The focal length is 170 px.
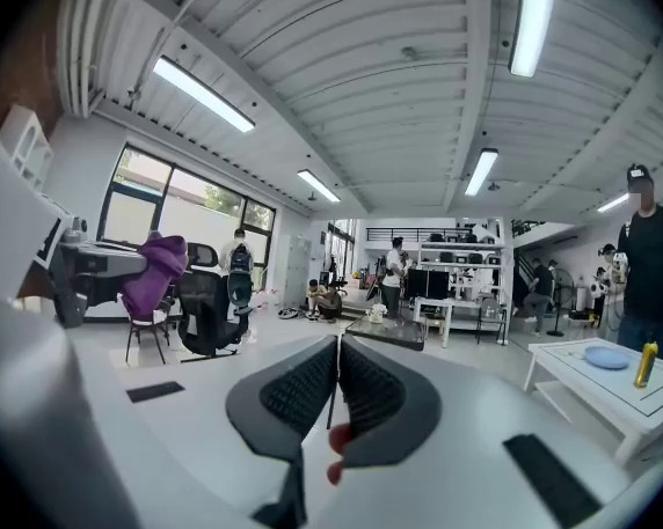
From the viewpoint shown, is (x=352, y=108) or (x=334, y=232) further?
(x=334, y=232)

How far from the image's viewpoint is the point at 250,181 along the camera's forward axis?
3.321m

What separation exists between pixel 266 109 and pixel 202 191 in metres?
2.310

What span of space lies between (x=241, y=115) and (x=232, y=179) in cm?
201.8

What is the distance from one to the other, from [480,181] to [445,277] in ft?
5.337

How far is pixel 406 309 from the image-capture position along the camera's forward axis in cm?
416.4

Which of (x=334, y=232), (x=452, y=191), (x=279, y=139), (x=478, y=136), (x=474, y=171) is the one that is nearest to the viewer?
(x=478, y=136)

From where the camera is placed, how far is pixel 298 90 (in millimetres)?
1323

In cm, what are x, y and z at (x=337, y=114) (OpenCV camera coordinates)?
(4.9, -174.7, 162.2)

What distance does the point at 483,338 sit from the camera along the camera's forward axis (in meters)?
2.603

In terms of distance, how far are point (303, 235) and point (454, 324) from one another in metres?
4.556

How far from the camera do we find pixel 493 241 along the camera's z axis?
2902 millimetres

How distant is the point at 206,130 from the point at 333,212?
3.646 m

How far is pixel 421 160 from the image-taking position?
2222mm

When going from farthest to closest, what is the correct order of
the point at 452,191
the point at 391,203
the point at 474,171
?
the point at 391,203
the point at 452,191
the point at 474,171

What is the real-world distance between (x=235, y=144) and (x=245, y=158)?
15.94 inches

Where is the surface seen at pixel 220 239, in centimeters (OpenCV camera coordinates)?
(-241.0, -52.0, 346.3)

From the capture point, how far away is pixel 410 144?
1927 millimetres

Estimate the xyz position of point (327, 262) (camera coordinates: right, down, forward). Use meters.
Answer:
(-0.125, -0.068, 5.312)

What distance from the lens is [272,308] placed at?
3.907 meters

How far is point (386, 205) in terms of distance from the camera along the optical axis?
13.925ft

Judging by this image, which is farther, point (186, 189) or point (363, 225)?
point (363, 225)

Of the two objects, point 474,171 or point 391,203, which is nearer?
point 474,171
